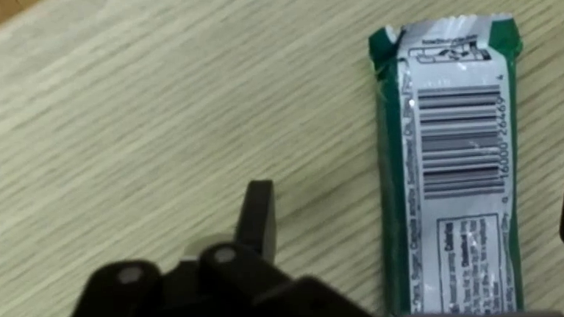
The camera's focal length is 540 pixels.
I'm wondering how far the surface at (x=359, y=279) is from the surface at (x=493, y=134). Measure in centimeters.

6.5 cm

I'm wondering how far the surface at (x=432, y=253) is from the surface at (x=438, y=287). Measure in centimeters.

1.0 cm

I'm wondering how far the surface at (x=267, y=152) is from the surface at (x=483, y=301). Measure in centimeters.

8.0 cm

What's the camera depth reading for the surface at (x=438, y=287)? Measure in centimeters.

15.5 cm

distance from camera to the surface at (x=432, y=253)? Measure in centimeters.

15.4 cm

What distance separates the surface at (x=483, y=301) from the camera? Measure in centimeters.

15.6 cm

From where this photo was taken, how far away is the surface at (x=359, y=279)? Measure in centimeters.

18.1 cm

